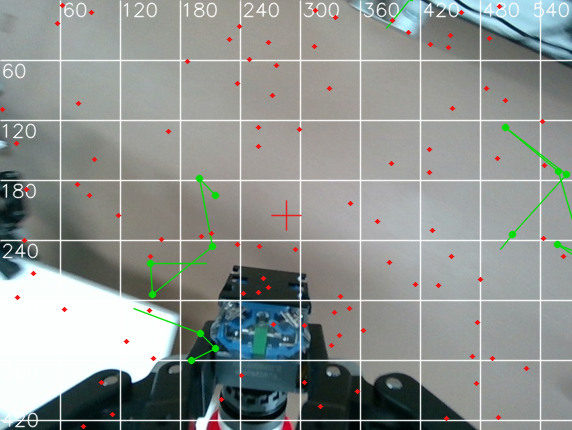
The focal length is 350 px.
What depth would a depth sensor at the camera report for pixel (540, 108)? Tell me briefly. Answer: The camera sees pixel (540, 108) at a depth of 384mm.
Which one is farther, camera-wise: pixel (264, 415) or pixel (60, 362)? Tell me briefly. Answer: Given pixel (264, 415) and pixel (60, 362), the farther one from the lens is pixel (60, 362).
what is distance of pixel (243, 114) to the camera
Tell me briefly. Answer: Pixel (243, 114) is at a depth of 456mm.
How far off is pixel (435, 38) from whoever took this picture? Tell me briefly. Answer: In this image, the depth of pixel (435, 38) is roughly 411mm.
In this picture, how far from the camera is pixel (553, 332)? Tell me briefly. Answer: The depth of pixel (553, 332) is 372mm.
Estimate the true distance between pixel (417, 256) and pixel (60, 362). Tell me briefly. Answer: The direct distance between pixel (417, 256) and pixel (60, 362) works out to 425mm.
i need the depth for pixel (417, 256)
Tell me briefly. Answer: The camera is separated from pixel (417, 256) by 404mm.
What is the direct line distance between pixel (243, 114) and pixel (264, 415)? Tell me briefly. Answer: Pixel (243, 114) and pixel (264, 415) are 385mm apart.
